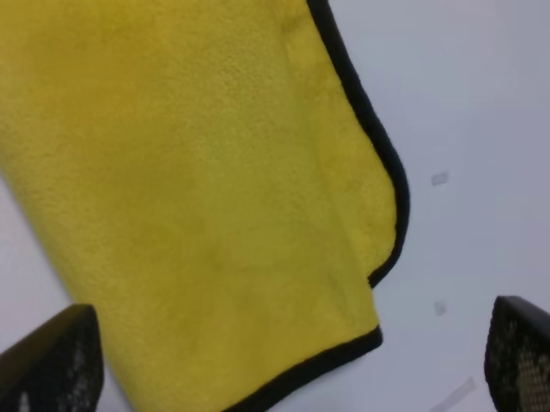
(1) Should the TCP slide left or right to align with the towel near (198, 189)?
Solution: Looks like left.
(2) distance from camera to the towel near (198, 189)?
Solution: Somewhere near 21.8 cm.
